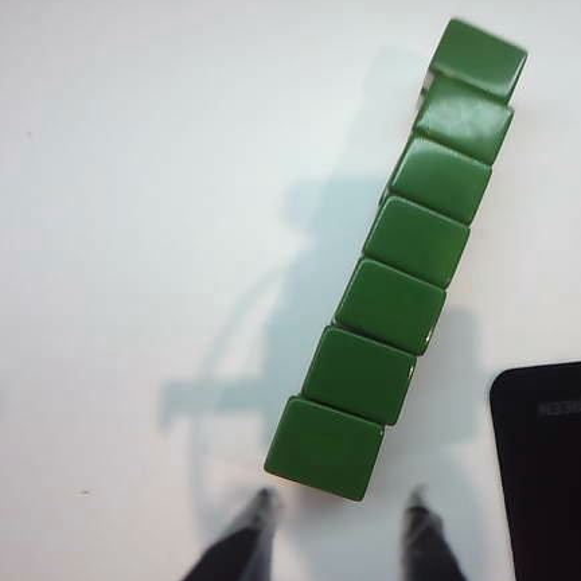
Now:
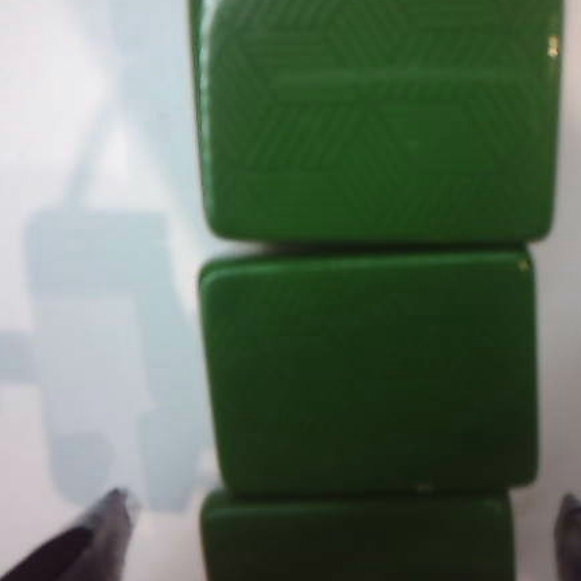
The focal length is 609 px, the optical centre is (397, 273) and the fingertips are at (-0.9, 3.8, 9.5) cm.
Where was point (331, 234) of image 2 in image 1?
[368, 329]
